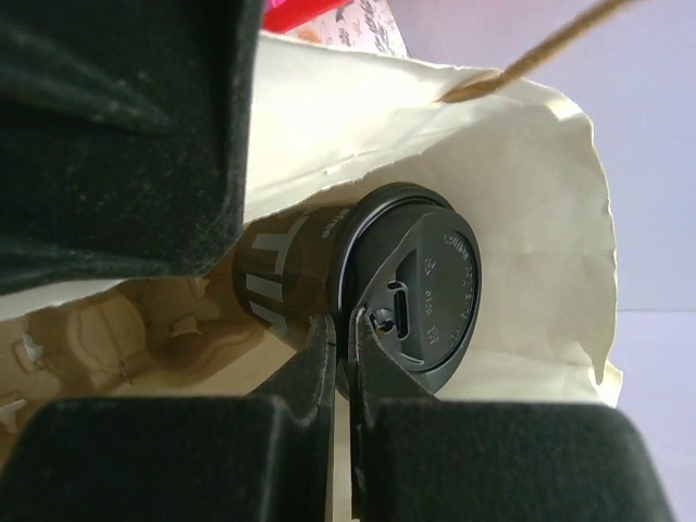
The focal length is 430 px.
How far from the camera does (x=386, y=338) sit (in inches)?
6.12

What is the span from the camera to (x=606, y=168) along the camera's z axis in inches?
22.17

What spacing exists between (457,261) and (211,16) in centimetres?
14.8

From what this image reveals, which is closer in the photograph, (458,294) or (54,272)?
(54,272)

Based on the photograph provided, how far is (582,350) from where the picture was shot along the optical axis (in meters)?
0.18

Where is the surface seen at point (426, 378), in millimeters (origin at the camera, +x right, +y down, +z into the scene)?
(31, 45, 170)

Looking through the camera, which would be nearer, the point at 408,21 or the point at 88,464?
the point at 88,464

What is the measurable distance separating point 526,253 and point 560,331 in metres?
0.04

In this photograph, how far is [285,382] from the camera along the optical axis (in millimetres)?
85

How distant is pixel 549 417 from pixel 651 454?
60.8cm

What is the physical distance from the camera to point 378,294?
0.15 meters

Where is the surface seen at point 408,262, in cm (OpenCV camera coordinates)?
(2.2, -0.1, 15.6)

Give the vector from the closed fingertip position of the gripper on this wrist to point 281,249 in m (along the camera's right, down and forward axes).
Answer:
(-0.025, -0.026, 0.022)

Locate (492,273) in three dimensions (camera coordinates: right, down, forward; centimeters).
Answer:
(6.6, 0.4, 19.7)

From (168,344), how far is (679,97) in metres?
0.59

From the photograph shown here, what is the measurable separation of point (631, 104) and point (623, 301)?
0.31m

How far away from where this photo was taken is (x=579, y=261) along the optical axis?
0.561 feet

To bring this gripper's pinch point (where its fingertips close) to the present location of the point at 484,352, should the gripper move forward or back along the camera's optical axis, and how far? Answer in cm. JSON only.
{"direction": "forward", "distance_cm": 5.6}

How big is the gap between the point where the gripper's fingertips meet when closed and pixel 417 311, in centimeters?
3.1

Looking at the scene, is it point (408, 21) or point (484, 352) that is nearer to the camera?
point (484, 352)

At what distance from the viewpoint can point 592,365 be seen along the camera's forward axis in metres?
0.18

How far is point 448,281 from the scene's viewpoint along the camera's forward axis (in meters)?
0.17

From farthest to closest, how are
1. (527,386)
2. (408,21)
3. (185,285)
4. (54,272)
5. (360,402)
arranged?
(408,21) > (185,285) > (527,386) > (360,402) > (54,272)

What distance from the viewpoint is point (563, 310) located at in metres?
0.18

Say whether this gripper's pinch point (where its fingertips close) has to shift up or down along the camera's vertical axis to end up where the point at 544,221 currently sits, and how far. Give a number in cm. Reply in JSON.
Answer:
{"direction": "up", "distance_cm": 3.7}

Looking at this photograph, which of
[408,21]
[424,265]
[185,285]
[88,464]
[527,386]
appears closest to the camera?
[88,464]

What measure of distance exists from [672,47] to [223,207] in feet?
1.92
